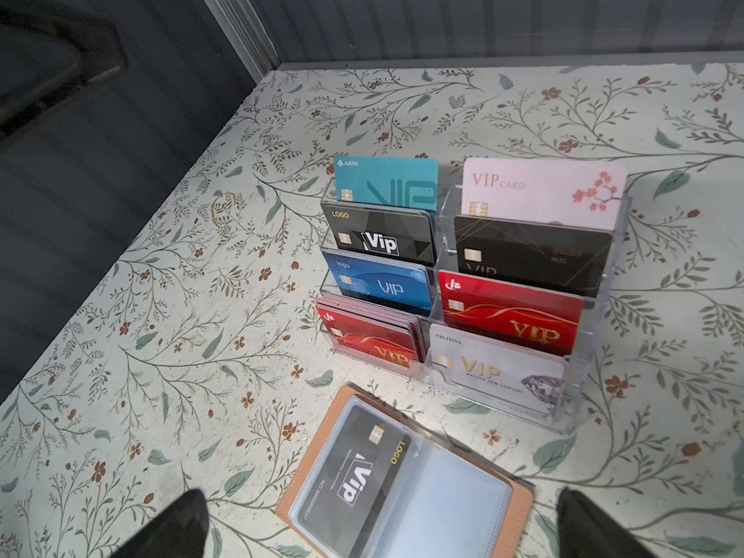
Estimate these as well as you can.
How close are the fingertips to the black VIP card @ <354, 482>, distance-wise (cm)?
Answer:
17.6 cm
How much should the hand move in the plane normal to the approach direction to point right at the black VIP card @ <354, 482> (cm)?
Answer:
left: 1.9 cm; down: 13.2 cm
